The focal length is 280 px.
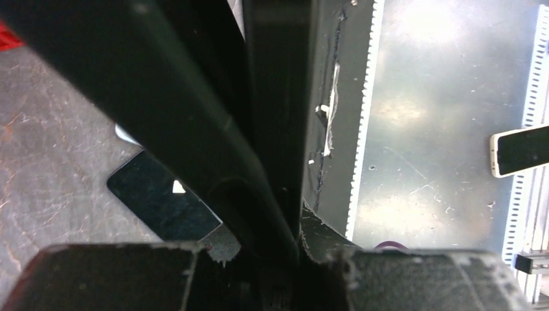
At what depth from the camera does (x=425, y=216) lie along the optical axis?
0.475 meters

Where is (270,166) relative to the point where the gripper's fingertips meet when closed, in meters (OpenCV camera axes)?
(0.000, -0.016, -0.084)

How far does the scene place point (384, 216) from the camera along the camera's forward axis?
45.0cm

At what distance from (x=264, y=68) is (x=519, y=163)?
0.651 meters

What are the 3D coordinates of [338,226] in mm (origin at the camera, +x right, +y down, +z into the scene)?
(24, 28, 113)

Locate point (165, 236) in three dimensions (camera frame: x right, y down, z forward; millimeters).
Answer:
(-33, 24, 82)

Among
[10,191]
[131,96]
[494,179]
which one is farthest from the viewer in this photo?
[494,179]

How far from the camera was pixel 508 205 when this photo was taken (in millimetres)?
532

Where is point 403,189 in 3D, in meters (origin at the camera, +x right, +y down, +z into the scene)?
(0.205, 0.055, 0.458)

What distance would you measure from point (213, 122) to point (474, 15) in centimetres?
60.0

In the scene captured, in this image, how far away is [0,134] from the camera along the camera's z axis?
302mm

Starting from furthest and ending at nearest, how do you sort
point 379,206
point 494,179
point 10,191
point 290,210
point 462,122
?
point 494,179
point 462,122
point 379,206
point 10,191
point 290,210

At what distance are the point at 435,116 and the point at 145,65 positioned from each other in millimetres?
514

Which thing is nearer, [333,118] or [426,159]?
[333,118]

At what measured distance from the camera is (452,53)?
469 mm

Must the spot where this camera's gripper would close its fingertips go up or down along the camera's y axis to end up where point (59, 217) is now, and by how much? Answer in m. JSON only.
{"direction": "down", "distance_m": 0.053}

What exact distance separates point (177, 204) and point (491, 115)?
552 mm

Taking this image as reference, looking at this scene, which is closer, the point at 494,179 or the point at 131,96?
the point at 131,96

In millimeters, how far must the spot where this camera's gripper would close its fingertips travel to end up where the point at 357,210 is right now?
318

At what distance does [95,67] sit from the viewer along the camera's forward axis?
0.127 ft

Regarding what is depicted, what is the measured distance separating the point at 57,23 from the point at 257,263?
70 mm

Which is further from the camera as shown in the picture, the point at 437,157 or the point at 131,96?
the point at 437,157

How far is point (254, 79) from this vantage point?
50 millimetres

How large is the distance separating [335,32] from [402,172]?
9.60 inches

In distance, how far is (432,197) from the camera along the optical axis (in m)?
0.477

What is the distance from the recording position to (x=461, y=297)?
0.032 metres

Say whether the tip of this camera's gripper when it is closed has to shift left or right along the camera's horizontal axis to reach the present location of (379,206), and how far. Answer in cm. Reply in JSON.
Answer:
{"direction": "right", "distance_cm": 16.3}
